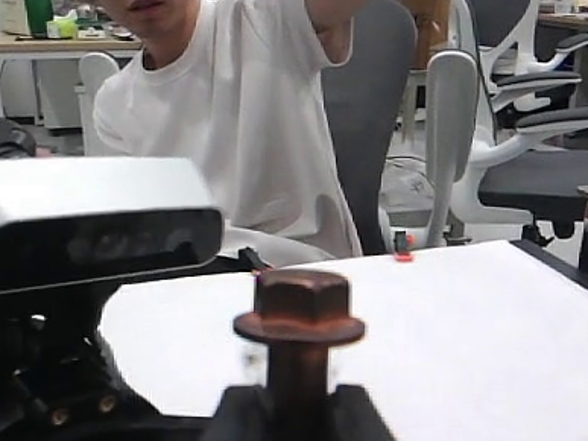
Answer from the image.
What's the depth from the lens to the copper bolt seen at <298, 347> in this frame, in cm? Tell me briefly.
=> I'd say 10.2 cm.
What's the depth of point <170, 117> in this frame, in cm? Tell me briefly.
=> I'd say 94.6 cm.
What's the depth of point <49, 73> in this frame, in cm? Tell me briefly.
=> I'd say 391.4 cm.
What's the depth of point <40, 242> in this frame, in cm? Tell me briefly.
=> I'd say 14.8 cm.
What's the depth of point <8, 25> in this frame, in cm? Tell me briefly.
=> I'd say 280.0 cm.
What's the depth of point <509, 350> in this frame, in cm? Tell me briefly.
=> I'd say 54.3 cm.
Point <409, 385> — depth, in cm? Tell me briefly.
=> 49.8 cm or so.
